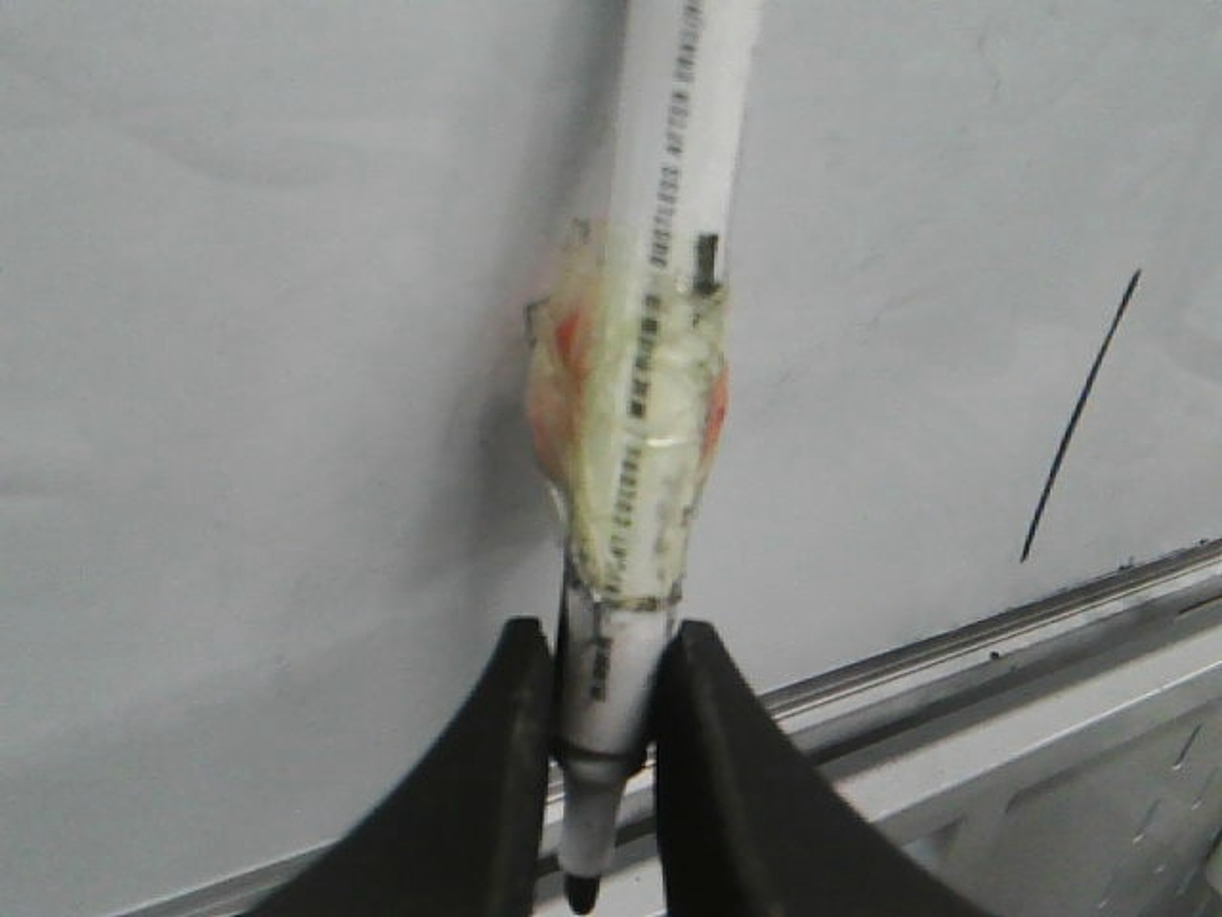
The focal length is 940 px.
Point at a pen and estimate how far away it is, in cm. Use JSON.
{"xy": [625, 392], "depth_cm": 10.4}
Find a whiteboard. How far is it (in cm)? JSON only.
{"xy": [281, 211], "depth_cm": 10.8}
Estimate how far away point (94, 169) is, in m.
0.098
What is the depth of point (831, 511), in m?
0.181
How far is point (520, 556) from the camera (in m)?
0.149
